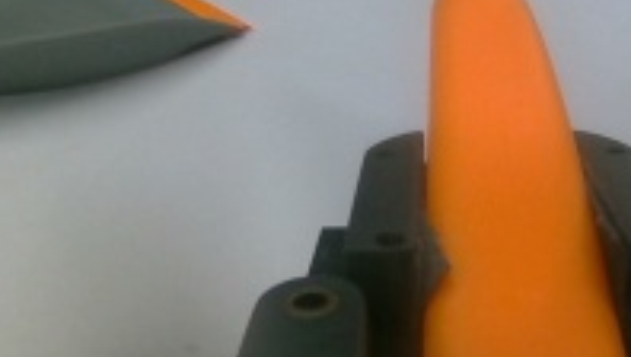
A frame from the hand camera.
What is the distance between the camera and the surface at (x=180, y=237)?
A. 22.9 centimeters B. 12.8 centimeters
A. 22.9 centimeters
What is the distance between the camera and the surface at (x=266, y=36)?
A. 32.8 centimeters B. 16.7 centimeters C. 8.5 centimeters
A. 32.8 centimeters
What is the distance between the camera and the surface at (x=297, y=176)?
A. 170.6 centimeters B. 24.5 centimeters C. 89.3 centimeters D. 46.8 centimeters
B. 24.5 centimeters
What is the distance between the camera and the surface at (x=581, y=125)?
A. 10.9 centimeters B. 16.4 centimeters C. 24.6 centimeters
C. 24.6 centimeters
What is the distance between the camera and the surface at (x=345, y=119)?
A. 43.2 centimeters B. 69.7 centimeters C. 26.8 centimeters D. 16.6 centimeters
C. 26.8 centimeters
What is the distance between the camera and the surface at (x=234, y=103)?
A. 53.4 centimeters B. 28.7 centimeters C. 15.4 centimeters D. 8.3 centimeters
B. 28.7 centimeters
